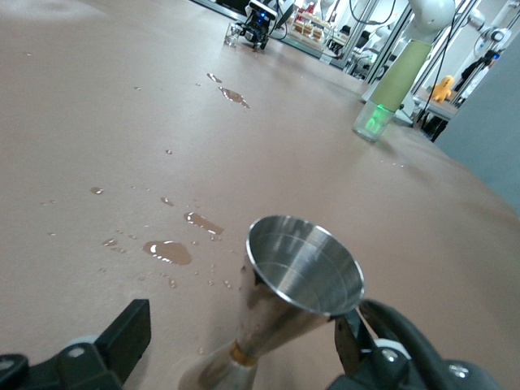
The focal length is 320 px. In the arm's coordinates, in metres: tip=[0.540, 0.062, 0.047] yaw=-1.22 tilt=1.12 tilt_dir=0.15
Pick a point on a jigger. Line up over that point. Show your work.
Jigger: at (302, 280)
Spot straight below the gripper: (242, 317)
Error right in the image: about 0.012 m
Error up in the image: about -0.010 m (measured parallel to the ground, though from here the point appears above the landing spot)
Image right, in the arm's axes = (cos(yaw), sin(yaw)) = (cos(-1.22), sin(-1.22)) = (0.344, -0.939)
Image up, in the arm's axes = (-sin(yaw), cos(yaw)) = (0.939, 0.344)
Move = error right * image right + error up * image up = 0.012 * (0.344, -0.939) + (-0.010) * (0.939, 0.344) = (-0.005, -0.015) m
New position = tip + move = (0.540, 0.062) + (-0.005, -0.015) = (0.535, 0.047) m
Distance to move = sqrt((-0.005)^2 + (-0.015)^2) = 0.016 m
Lined up to begin with (within 0.02 m)? 0.016 < 0.02, so yes
